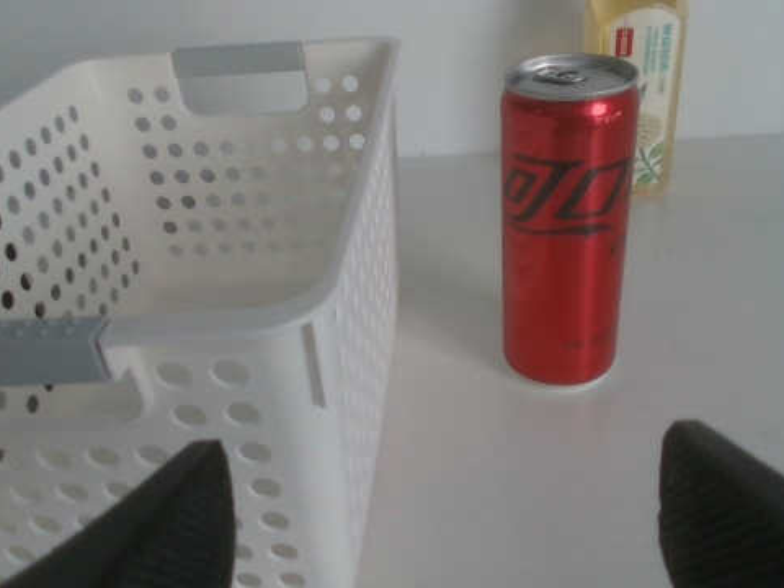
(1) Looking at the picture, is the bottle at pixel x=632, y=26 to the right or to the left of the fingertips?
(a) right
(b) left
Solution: a
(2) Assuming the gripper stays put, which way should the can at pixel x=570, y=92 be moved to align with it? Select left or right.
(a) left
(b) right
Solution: a
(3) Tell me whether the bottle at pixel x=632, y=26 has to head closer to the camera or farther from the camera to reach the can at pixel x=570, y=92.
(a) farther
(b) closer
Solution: b
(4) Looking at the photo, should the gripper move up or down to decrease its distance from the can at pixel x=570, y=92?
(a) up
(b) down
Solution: a
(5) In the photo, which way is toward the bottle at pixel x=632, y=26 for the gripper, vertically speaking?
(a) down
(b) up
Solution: b
